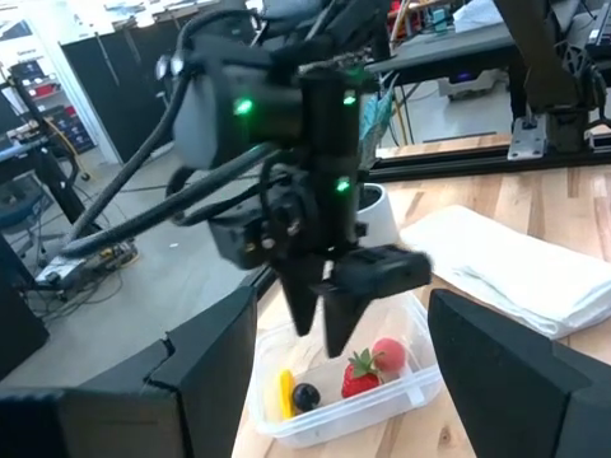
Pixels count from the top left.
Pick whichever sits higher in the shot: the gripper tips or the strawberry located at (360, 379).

the gripper tips

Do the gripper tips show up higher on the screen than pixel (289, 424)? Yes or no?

yes

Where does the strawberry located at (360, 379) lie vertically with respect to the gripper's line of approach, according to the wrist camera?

down 192 millimeters

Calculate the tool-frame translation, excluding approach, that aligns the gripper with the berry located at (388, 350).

right 66 millimeters, then down 179 millimeters

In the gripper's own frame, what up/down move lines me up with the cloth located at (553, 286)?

down 122 millimeters

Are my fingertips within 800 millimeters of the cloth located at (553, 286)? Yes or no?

yes

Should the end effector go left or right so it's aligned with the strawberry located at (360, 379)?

right

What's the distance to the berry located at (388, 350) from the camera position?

~384 millimeters

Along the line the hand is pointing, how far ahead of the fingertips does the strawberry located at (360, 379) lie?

~202 millimeters

